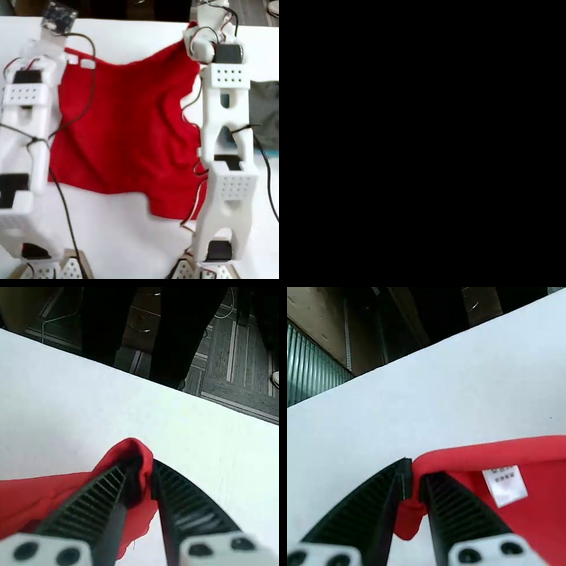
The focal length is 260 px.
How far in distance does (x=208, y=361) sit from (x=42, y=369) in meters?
1.098

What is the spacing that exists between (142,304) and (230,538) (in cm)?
142.1

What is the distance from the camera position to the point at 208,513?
0.090 metres

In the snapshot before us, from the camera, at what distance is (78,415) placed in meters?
0.287

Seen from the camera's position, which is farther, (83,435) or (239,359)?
(239,359)

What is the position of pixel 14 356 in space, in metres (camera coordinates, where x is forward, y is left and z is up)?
(0.305, 0.140, 0.078)

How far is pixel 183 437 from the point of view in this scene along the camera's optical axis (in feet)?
0.971

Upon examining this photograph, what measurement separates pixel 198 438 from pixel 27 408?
0.612 ft

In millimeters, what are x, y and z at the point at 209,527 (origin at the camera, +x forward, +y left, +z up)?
(83, -22, -33)

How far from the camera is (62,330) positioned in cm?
124.1

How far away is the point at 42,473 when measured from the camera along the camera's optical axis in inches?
10.06

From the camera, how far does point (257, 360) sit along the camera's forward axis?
1335mm

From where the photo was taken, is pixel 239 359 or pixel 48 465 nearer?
pixel 48 465

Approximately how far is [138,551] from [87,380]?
0.189 m

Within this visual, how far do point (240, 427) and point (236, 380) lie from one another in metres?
1.021

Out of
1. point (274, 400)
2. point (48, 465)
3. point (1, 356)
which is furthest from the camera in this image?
point (274, 400)

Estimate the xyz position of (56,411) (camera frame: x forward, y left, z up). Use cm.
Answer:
(28.5, 8.8, 1.6)

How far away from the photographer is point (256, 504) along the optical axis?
0.274 meters

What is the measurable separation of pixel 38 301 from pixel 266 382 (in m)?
1.161

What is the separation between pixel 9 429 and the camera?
268 mm

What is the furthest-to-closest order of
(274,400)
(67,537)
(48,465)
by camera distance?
(274,400)
(48,465)
(67,537)

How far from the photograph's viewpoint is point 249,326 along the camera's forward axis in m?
1.440

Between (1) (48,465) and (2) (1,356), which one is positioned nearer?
(1) (48,465)
